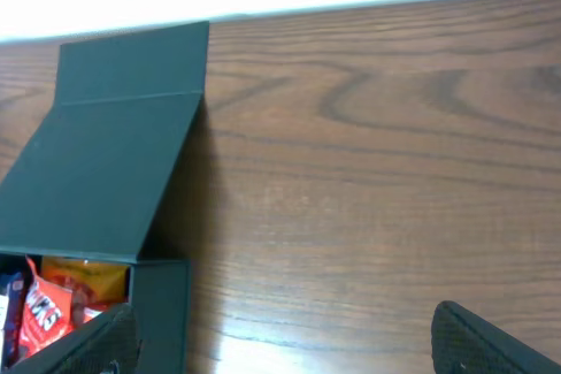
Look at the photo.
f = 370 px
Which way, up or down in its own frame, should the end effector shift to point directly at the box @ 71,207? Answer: down
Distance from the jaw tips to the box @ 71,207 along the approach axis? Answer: ~8.8 in
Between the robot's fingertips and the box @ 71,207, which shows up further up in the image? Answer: the box @ 71,207
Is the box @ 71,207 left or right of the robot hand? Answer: left
